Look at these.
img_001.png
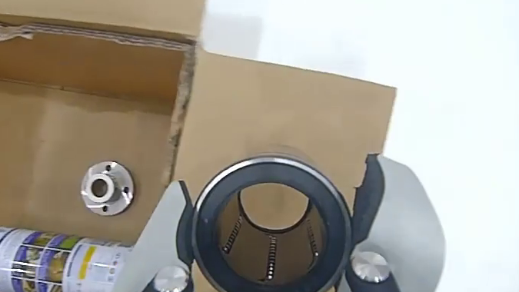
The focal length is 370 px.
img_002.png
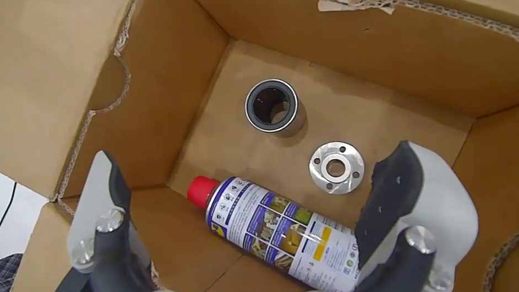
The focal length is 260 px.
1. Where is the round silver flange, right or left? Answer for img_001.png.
left
